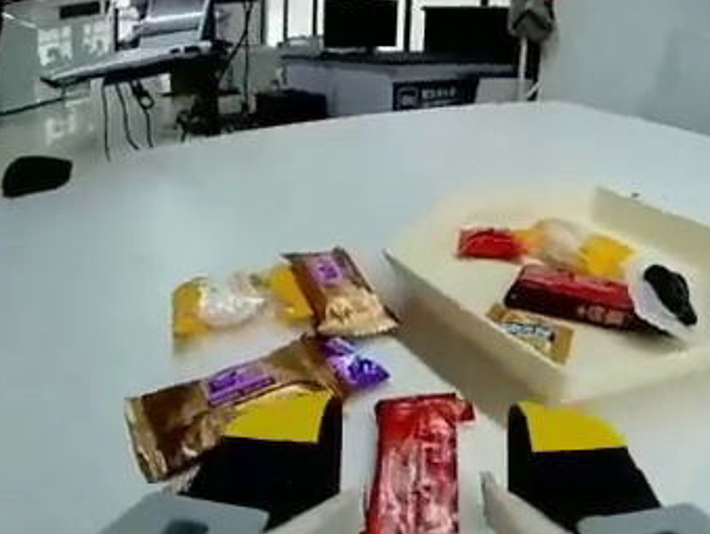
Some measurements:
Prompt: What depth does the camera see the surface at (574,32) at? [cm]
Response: 200.5 cm

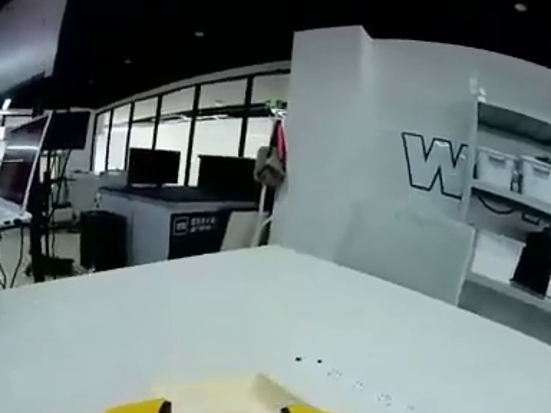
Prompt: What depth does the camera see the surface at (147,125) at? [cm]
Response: 459.7 cm

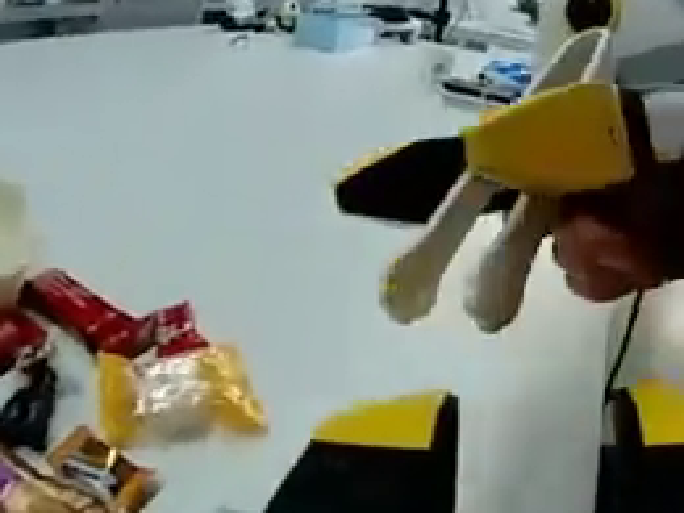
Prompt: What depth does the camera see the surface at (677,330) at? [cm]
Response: 180.6 cm

